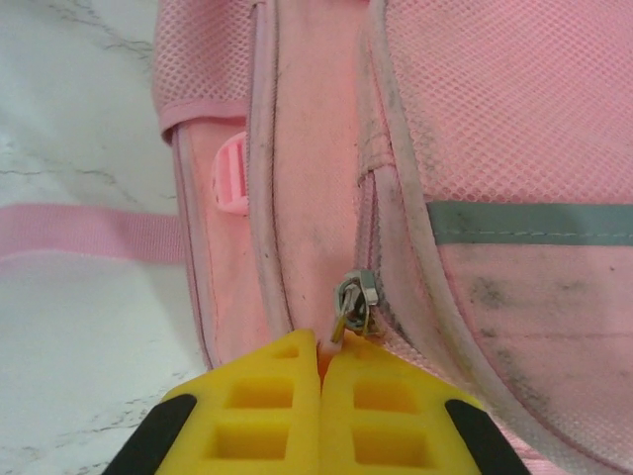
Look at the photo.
Input: Farther one, the surface at (91, 237) or the surface at (481, 293)?
Output: The surface at (91, 237)
Input: Farther one, the surface at (291, 276) or the surface at (20, 438)?
Output: The surface at (20, 438)
Input: Farther one, the surface at (411, 162) or the surface at (40, 336)?
Output: The surface at (40, 336)
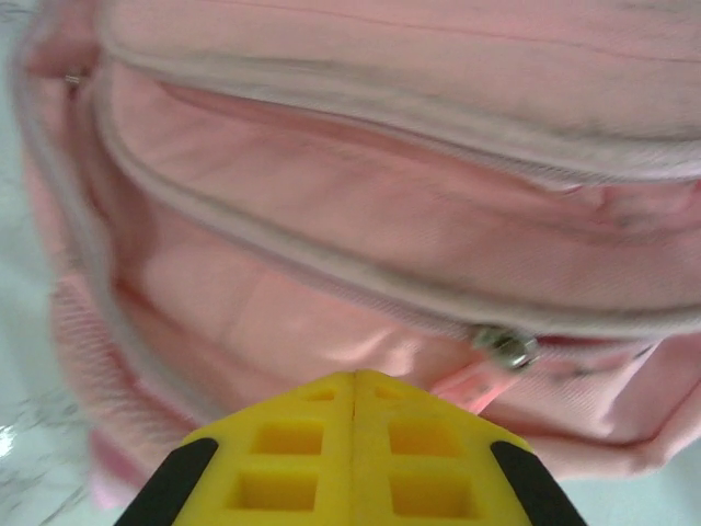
Input: Farther one, the surface at (45, 69) or the surface at (118, 365)?
Output: The surface at (45, 69)
Input: Farther one, the surface at (469, 443) or the surface at (25, 326)?
Output: The surface at (25, 326)
Input: Farther one, the surface at (18, 430) or the surface at (81, 67)?
Output: The surface at (81, 67)
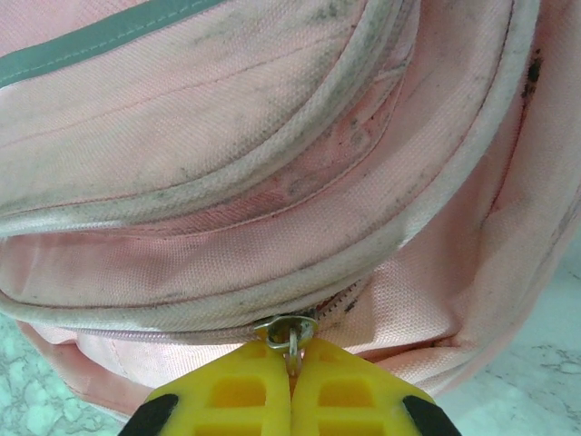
Input: Farther one, the surface at (521, 405) or the surface at (35, 406)?
Output: The surface at (35, 406)
Input: Farther one, the surface at (241, 357) or the surface at (14, 378)?
Output: The surface at (14, 378)
Input: Farther one, the surface at (253, 399) or the surface at (566, 304)?
Output: The surface at (566, 304)
